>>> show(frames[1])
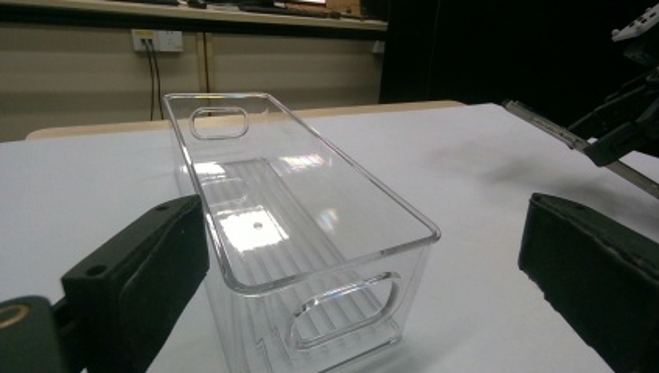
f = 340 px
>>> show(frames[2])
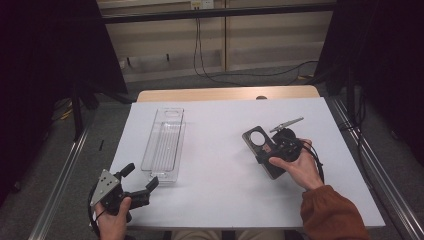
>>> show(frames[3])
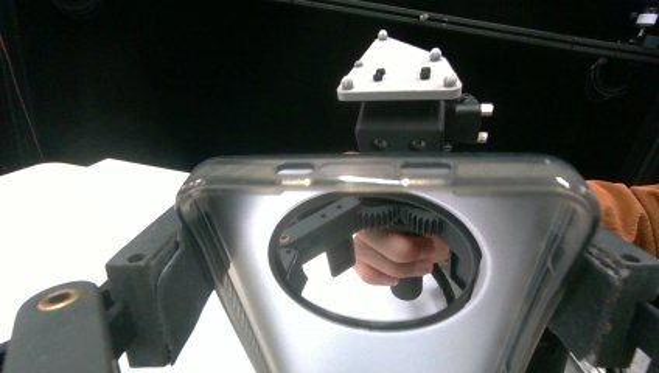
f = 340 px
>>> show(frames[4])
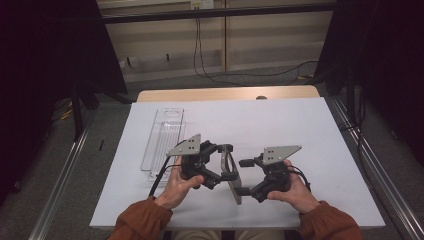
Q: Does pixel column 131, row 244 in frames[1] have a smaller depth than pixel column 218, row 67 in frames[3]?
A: Yes
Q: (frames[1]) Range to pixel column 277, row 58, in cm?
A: 164.3
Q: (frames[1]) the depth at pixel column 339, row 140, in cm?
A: 45.0
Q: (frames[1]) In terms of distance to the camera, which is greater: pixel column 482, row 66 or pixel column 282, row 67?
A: pixel column 282, row 67
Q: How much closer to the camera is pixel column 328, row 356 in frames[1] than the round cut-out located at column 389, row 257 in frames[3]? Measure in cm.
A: 4.9
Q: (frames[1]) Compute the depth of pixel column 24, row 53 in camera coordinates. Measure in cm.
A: 109.4
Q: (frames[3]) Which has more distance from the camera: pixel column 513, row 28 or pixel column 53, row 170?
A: pixel column 513, row 28
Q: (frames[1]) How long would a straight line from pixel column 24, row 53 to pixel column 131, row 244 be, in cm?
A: 147.6
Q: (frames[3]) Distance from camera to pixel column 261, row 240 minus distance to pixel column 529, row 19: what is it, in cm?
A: -85.6
